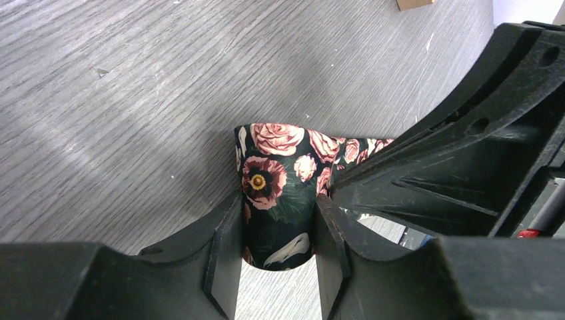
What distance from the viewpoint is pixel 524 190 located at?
0.405 ft

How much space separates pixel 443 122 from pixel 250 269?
0.448 ft

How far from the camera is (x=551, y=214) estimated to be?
0.125m

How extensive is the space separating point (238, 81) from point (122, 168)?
71mm

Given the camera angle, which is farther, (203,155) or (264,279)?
(264,279)

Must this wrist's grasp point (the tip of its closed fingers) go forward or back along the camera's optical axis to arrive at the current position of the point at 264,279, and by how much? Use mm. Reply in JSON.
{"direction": "forward", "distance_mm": 37}

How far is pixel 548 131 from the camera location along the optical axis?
111 millimetres

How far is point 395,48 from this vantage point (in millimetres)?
270

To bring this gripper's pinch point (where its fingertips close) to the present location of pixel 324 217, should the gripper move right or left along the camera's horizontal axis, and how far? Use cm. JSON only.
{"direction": "right", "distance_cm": 1.8}

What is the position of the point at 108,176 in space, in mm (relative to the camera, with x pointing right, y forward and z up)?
(-71, 117, -6)

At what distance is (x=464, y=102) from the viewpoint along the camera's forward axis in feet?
0.455

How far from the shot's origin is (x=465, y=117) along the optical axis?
0.129 meters

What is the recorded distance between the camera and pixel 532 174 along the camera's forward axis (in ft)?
0.384

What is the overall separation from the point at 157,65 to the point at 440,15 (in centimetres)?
34.6

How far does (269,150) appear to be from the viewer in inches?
4.70

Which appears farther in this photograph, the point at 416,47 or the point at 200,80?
the point at 416,47

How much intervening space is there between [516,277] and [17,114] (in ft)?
0.441

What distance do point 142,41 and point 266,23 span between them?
0.235ft

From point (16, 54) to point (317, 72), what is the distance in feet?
0.506

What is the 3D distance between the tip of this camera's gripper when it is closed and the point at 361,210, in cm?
4.9

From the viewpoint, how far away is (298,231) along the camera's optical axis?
4.83 inches

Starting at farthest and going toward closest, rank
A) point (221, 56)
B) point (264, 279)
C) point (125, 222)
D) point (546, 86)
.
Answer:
point (264, 279), point (221, 56), point (125, 222), point (546, 86)

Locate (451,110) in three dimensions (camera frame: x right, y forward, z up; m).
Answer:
(0.084, 0.142, 0.025)

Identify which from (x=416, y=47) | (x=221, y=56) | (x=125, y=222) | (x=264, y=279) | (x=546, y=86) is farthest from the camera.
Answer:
(x=416, y=47)

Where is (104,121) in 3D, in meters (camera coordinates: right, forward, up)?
(-0.071, 0.113, 0.015)

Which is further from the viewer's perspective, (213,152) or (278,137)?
(213,152)

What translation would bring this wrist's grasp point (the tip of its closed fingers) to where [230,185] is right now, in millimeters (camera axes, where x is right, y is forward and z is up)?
(-25, 10, 4)
